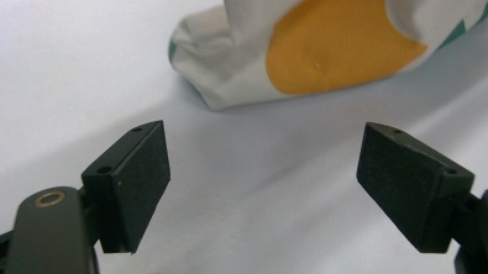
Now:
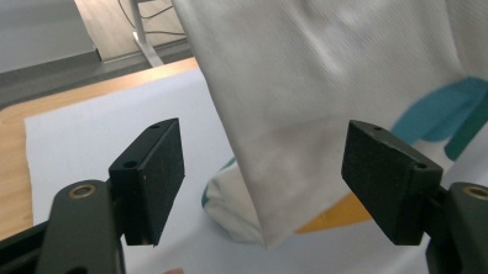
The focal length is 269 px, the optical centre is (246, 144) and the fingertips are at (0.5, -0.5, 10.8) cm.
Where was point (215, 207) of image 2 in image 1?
[185, 61]
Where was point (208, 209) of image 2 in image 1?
[177, 64]
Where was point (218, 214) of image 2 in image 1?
[189, 70]
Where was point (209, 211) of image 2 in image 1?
[179, 67]
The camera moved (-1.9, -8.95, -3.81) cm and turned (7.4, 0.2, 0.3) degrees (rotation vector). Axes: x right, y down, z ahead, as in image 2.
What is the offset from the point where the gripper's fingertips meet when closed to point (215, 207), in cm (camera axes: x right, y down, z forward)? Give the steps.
Match in image 1: (185, 61)
Lens distortion: small
With the camera's turn undone = (185, 61) rotated by (-7.4, -0.2, -0.3) degrees = (186, 98)
Parallax in y = 98 - 207 = -109 px
Pixels from centre = 98 - 144 = -46 px
Depth = (focal length × move down - pixels from centre × move ahead) / parallax = (269 × (-8.95) - (-46) × (-3.81)) / (-109) = (-2407.55 - 175.26) / (-109) = -2582.81 / (-109) = 23.7 cm
Right of the camera = (x - centre x) × depth / focal length = (215 - 246) × 23.7 / 269 = -2.7 cm
Down from the camera = (y - centre y) × depth / focal length = (207 - 144) × 23.7 / 269 = 5.6 cm
Offset = (right, down, depth) - fingertips = (-2.7, 5.6, 23.7) - (0.5, -0.5, 10.8) = (-3.2, 6.1, 12.9) cm
Between the fingers? no
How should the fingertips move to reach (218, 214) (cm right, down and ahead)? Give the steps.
Match in image 1: (189, 70)
Lens distortion: small
With the camera's turn undone = (189, 70) rotated by (-7.4, -0.2, -0.3) degrees = (189, 107)
Parallax in y = 107 - 214 = -107 px
Pixels from centre = 107 - 144 = -37 px
Depth = (focal length × move down - pixels from centre × move ahead) / parallax = (269 × (-8.95) - (-37) × (-3.81)) / (-107) = (-2407.55 - 140.97) / (-107) = -2548.52 / (-107) = 23.8 cm
Right of the camera = (x - centre x) × depth / focal length = (218 - 246) × 23.8 / 269 = -2.5 cm
Down from the camera = (y - centre y) × depth / focal length = (214 - 144) × 23.8 / 269 = 6.2 cm
Offset = (right, down, depth) - fingertips = (-2.5, 6.2, 23.8) - (0.5, -0.5, 10.8) = (-3.0, 6.7, 13.0) cm
Between the fingers? no
